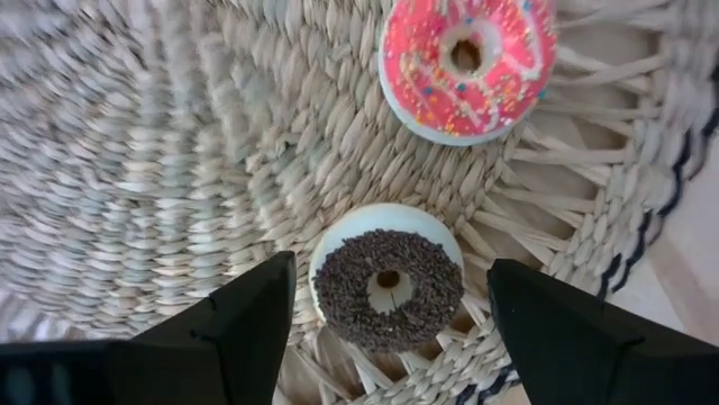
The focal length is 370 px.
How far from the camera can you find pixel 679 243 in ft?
0.418

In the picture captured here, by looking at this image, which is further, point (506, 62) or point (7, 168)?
point (7, 168)

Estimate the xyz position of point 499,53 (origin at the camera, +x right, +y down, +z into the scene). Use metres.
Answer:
(0.037, -0.041, 0.097)

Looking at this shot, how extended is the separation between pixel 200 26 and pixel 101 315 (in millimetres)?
116

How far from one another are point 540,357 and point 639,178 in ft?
0.252

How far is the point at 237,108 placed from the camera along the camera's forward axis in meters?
0.120

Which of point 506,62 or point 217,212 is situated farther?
point 217,212

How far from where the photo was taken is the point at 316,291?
0.380 ft

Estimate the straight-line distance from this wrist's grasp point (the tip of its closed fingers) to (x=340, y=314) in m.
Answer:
0.022

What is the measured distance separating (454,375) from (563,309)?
8.0cm

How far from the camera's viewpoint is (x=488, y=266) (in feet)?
0.412

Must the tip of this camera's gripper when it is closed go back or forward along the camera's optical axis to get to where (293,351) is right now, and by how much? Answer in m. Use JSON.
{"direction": "forward", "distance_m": 0.031}

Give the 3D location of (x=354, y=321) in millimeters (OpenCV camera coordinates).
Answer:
(-3, 36, 112)

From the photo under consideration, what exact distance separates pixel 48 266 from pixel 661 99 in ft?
0.732

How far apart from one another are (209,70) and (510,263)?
0.109m

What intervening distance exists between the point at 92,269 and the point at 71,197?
2.8 centimetres

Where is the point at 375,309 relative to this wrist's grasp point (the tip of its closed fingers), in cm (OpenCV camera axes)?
(-0.6, 1.4, 0.5)

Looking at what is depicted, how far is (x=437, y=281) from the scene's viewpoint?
10.7 cm

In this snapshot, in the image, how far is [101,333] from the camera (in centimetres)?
14.4

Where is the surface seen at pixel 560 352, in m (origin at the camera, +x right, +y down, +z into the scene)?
(0.040, 0.030, 0.073)

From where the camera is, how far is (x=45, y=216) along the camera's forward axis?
0.134m

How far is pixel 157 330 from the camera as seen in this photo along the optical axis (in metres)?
0.061

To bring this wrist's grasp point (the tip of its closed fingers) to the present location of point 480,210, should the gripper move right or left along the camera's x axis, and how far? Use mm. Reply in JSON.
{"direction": "right", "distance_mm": 30}

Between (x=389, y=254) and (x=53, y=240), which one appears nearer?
(x=389, y=254)

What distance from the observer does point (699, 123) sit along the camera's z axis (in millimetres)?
114
